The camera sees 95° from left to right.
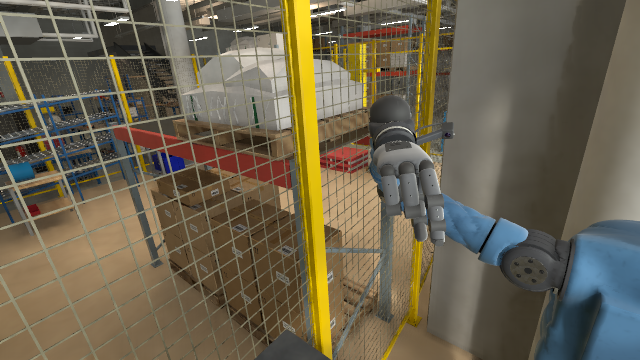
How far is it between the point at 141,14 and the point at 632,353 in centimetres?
1368.8

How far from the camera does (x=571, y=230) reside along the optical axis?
121.2cm

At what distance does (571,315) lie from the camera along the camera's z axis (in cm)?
56.6

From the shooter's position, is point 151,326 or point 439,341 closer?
point 439,341

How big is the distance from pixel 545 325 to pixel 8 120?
34.254ft

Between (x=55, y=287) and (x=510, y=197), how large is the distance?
4239mm

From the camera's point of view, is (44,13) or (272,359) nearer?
(272,359)

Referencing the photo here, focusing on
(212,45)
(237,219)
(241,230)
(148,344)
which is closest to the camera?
(241,230)

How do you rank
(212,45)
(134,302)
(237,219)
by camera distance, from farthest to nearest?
(212,45) → (134,302) → (237,219)

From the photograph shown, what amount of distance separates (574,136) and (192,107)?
6.725 feet

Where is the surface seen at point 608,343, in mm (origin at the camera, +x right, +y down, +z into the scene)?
(497, 281, 507)

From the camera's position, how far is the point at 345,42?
74.260ft

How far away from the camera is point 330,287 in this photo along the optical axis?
1997mm

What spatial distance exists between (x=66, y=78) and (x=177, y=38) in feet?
30.918

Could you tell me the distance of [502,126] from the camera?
1.550m

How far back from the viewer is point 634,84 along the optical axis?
929mm

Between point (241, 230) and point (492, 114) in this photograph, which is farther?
point (241, 230)

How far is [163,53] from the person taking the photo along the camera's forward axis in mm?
10418

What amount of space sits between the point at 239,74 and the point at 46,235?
4563mm

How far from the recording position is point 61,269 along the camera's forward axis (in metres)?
3.391

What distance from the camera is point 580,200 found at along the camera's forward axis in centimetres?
116.1

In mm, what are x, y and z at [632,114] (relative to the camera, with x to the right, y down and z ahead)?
(1000, -210, 942)

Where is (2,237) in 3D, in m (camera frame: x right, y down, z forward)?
(-4.526, 0.820, 4.196)
